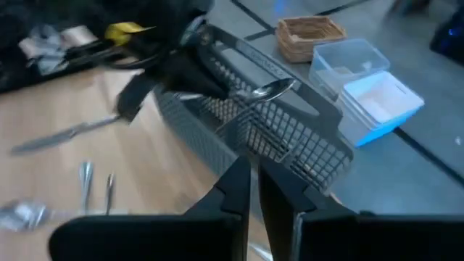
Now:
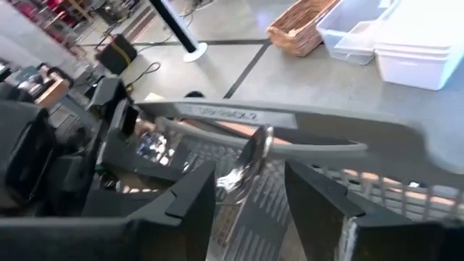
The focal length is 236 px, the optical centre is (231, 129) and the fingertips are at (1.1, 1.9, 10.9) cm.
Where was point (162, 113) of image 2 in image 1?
[223, 40]
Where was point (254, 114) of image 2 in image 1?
[281, 72]
